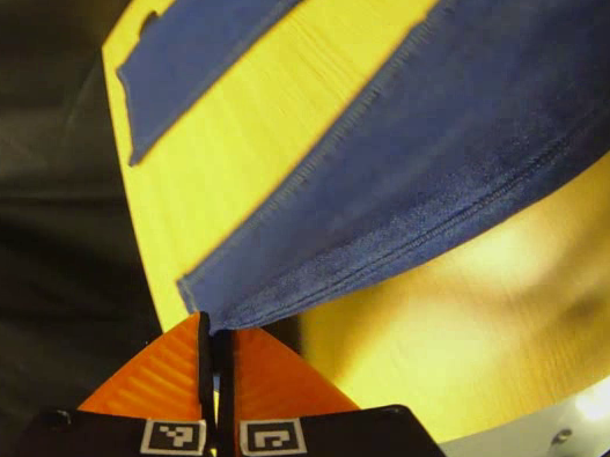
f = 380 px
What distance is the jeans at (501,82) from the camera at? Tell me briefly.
From where the picture was taken, the jeans at (501,82) is about 0.184 metres away.
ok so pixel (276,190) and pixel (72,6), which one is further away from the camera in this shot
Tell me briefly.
Of pixel (276,190) and pixel (72,6), the one farther from the camera is pixel (72,6).
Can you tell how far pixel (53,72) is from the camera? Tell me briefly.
Pixel (53,72) is at a depth of 0.477 metres.
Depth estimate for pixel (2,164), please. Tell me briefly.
In camera coordinates, pixel (2,164) has a depth of 0.579 metres.
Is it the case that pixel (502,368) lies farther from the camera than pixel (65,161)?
No.
